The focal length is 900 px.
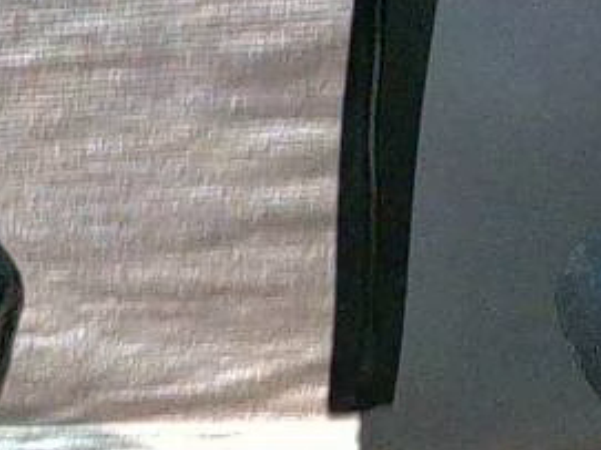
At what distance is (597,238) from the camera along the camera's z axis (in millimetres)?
101

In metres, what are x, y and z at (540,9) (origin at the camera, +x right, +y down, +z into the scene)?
(0.049, -0.044, 0.189)

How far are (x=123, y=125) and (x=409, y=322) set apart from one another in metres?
0.087

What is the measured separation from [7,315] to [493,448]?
18.8 cm

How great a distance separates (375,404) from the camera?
0.242 meters

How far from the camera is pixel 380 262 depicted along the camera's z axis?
21.8cm

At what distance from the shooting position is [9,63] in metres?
0.182

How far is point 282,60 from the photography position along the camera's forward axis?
188mm

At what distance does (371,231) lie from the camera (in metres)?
0.213

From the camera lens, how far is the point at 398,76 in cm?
19.3

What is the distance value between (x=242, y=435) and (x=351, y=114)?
9.9cm

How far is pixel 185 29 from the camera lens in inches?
7.17

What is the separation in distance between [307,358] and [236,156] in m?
0.061

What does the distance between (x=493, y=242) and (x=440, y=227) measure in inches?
0.55

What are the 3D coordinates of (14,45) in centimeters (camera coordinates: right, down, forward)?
(-5.9, -3.7, 18.0)

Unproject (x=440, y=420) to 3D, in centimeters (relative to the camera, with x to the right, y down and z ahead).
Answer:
(3.7, 5.3, 24.7)

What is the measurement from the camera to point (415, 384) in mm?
239
